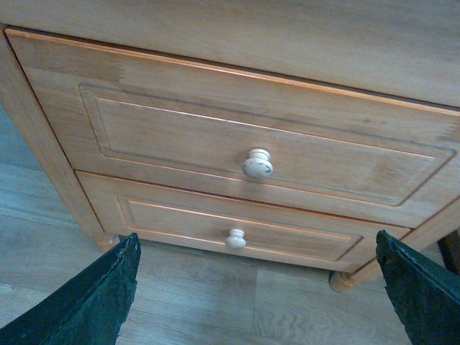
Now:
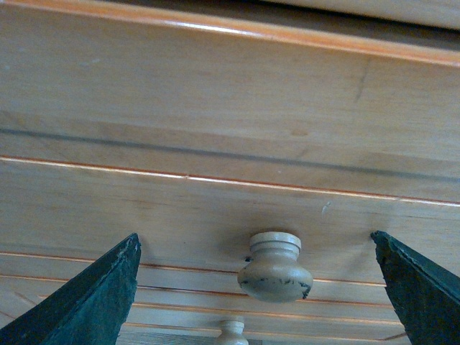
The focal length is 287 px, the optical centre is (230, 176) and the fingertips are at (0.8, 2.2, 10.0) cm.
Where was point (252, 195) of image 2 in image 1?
[249, 129]
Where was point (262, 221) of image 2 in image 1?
[253, 143]
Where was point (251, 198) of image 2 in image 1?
[248, 131]
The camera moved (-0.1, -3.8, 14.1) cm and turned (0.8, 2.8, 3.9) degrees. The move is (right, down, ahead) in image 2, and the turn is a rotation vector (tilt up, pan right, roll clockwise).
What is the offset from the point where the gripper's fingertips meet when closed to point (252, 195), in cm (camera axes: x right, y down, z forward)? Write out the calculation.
Match in image 1: (249, 129)
Lens distortion: small
Corrected for the turn = (249, 129) rotated by (-0.8, -2.8, -3.9) degrees = (232, 132)
Shift in y = 132 - 195 = -63 px
Pixels from centre = 132 - 176 = -44 px
Depth = (focal length * move down - pixels from centre * move ahead) / shift = (287 * (-3.8) - (-44) * 14.1) / (-63) = (-1090.6 - (-620.4)) / (-63) = -470.2 / (-63) = 7.5 cm
Right of the camera = (x - centre x) * depth / focal length = (252 - 230) * 7.5 / 287 = 0.6 cm
Down from the camera = (y - centre y) * depth / focal length = (195 - 176) * 7.5 / 287 = 0.5 cm
Offset = (right, down, depth) - fingertips = (0.6, 0.5, 7.5) - (0.8, 2.2, 10.0) = (-0.2, -1.7, -2.5) cm
Would closing now pinch that exact spot? no
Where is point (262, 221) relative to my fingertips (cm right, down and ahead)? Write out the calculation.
Match in image 1: (253, 143)
Lens distortion: small
Corrected for the turn = (253, 143) rotated by (-0.8, -2.8, -3.9) degrees = (237, 146)
Shift in y = 146 - 221 = -75 px
Pixels from centre = 146 - 176 = -30 px
Depth = (focal length * move down - pixels from centre * move ahead) / shift = (287 * (-3.8) - (-30) * 14.1) / (-75) = (-1090.6 - (-423)) / (-75) = -667.6 / (-75) = 8.9 cm
Right of the camera = (x - centre x) * depth / focal length = (262 - 230) * 8.9 / 287 = 1.0 cm
Down from the camera = (y - centre y) * depth / focal length = (221 - 176) * 8.9 / 287 = 1.4 cm
Offset = (right, down, depth) - fingertips = (1.0, 1.4, 8.9) - (0.8, 2.2, 10.0) = (0.2, -0.8, -1.1) cm
Would closing now pinch that exact spot? maybe
